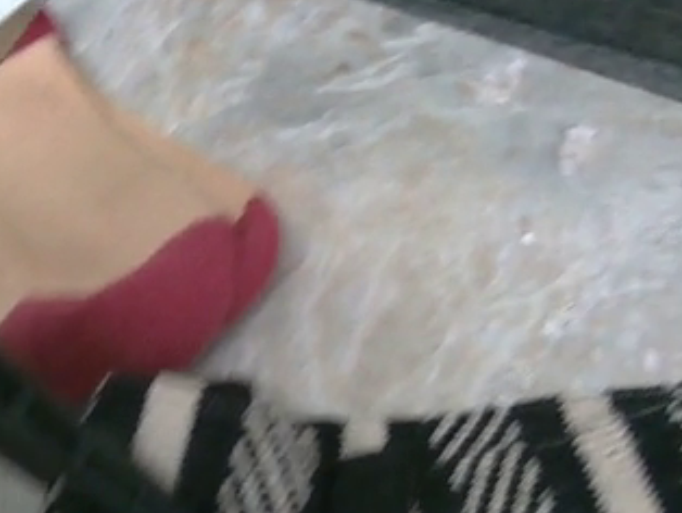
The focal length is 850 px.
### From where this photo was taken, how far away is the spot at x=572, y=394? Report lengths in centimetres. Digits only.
20.1

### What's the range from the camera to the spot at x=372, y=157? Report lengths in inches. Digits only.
10.2

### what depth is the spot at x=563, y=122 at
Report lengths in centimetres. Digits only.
26.4

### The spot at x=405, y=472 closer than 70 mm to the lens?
No.

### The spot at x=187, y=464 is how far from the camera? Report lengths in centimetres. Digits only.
15.5

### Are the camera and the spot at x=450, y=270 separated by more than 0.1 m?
Yes.

